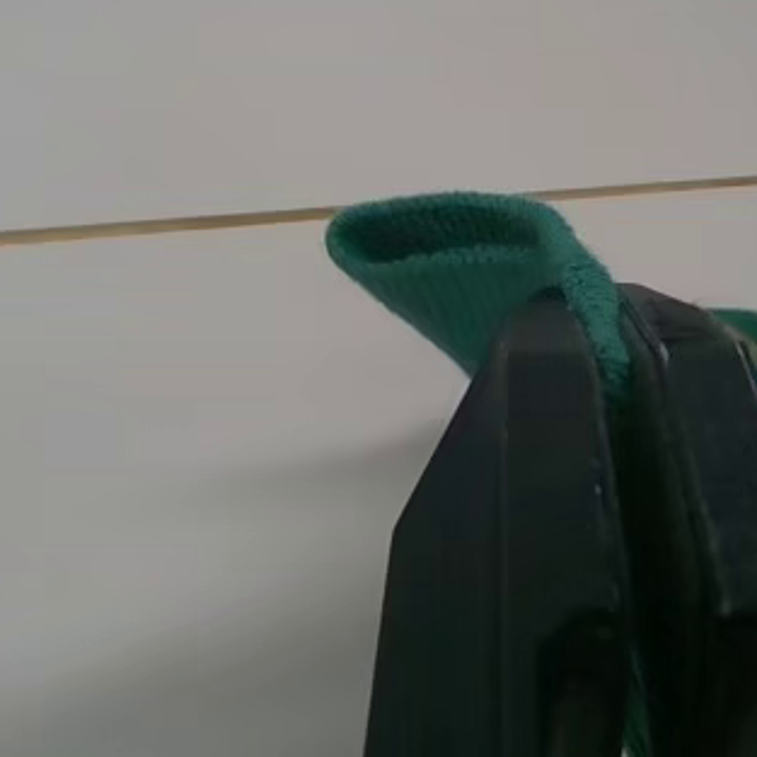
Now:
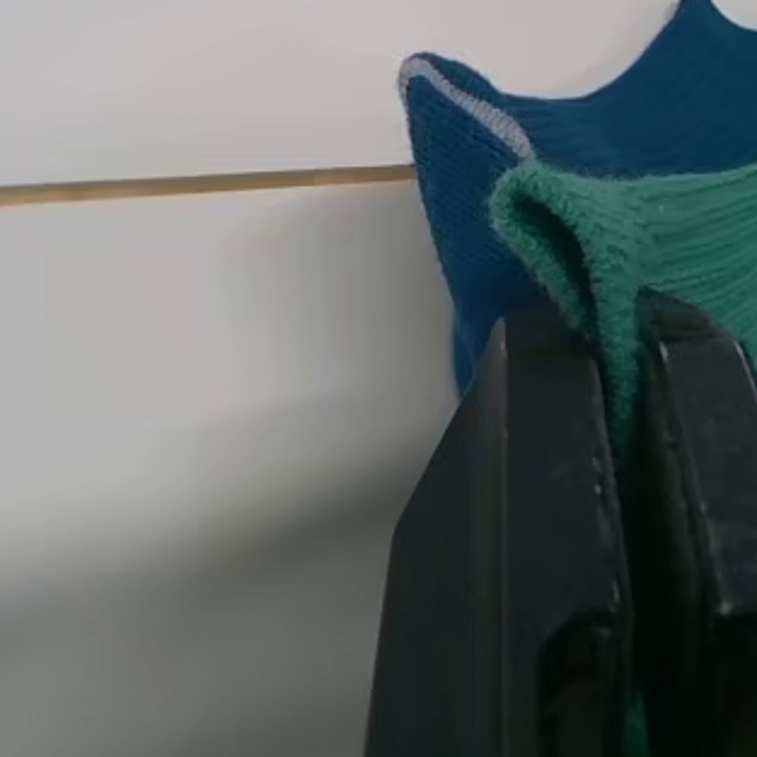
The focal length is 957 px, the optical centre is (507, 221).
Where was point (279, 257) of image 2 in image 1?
out of view
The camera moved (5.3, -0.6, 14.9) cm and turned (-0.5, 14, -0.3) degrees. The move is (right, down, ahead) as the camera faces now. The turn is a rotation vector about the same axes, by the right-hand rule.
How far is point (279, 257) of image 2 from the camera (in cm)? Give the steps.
In image 1: out of view, so can't triangulate
Estimated depth ~ 16.5 cm
